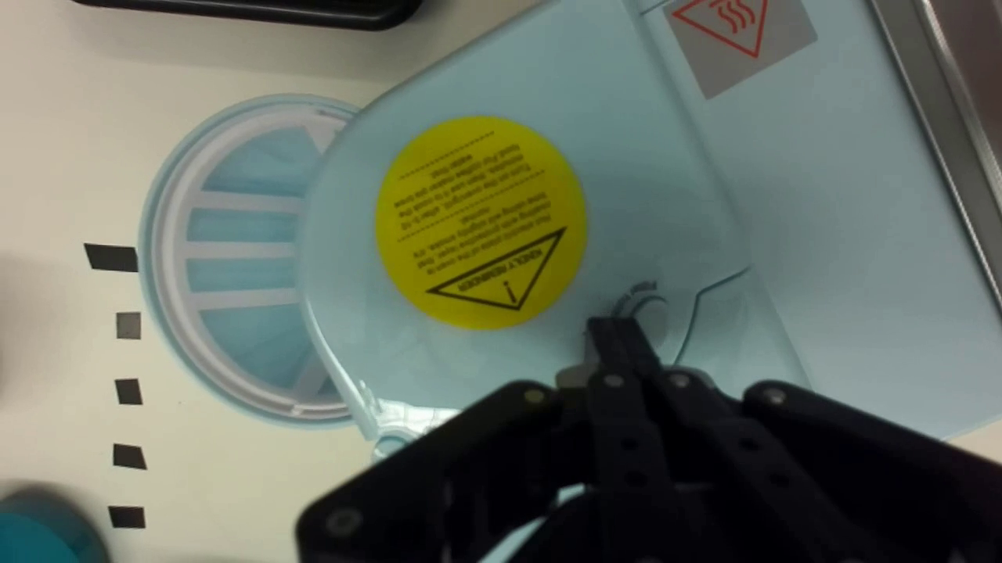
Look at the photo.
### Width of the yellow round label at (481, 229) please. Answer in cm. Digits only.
6.4

